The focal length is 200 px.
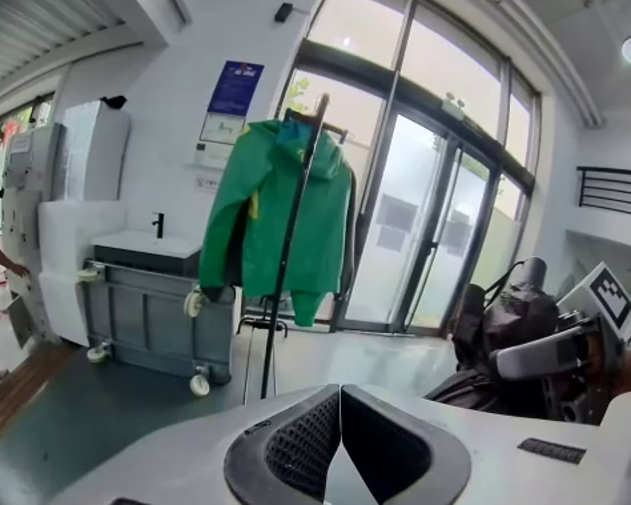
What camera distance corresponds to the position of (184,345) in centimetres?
107.7

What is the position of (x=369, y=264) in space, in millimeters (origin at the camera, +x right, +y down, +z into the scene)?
(567, 119, 2070)

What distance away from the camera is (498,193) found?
2.110m

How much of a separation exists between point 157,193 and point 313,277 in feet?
4.648

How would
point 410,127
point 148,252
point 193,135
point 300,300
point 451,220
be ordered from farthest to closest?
point 451,220
point 410,127
point 193,135
point 148,252
point 300,300

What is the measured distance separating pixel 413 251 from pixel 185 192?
2.209 meters

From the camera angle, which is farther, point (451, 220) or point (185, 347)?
point (451, 220)

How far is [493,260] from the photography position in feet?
7.366

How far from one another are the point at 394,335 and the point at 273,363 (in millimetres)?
1586

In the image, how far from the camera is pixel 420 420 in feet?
0.173

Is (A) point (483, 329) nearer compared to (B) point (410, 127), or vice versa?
(A) point (483, 329)

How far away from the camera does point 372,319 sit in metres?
2.186

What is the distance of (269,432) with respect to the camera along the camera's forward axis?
2.05 inches

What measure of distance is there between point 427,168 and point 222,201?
212.5 centimetres

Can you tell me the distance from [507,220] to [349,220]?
2.921 m

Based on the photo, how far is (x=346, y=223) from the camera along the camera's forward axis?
2.904 ft

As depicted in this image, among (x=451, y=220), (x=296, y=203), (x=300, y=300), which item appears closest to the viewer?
(x=296, y=203)

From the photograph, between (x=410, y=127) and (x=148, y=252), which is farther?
(x=410, y=127)

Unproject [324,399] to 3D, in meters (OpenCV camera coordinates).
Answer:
(0.003, 0.066, 0.076)

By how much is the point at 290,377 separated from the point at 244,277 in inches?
37.04

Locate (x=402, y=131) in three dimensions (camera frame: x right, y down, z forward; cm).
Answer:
(85.3, -127.0, 184.8)

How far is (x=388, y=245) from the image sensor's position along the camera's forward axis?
2053 mm

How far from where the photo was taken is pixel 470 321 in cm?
16.2
